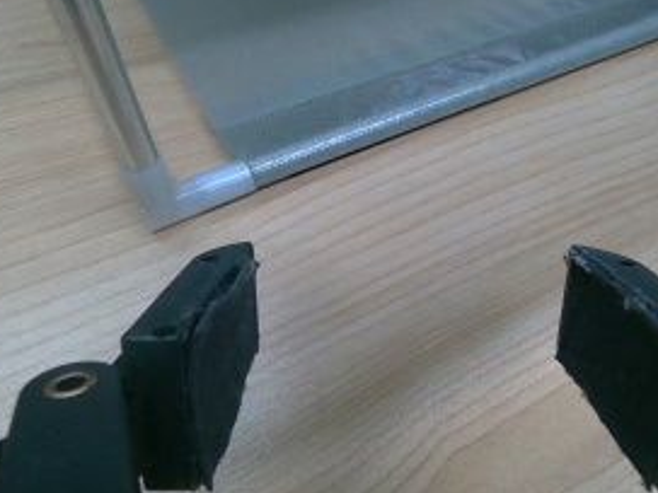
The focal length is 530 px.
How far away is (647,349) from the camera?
0.072 m

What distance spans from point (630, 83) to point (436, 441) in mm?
174

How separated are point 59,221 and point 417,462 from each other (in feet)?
0.430

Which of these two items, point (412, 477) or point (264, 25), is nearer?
point (412, 477)

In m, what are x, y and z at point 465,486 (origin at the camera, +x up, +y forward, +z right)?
(-0.060, 0.128, 0.034)

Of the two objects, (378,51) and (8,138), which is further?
(378,51)

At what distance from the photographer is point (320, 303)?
0.156m

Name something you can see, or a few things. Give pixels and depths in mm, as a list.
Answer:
- rack (192, 192): 167 mm

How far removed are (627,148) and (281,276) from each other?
0.457 feet

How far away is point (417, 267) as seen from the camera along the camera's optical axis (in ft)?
0.533

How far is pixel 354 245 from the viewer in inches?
6.57

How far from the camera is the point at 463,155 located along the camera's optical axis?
0.189m

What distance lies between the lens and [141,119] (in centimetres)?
13.8

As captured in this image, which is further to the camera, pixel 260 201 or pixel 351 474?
pixel 260 201

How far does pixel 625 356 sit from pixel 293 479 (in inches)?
3.33

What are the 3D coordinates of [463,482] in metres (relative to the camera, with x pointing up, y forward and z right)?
(-0.059, 0.128, 0.034)

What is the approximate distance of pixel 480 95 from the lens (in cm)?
20.0

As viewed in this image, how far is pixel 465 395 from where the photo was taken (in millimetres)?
140
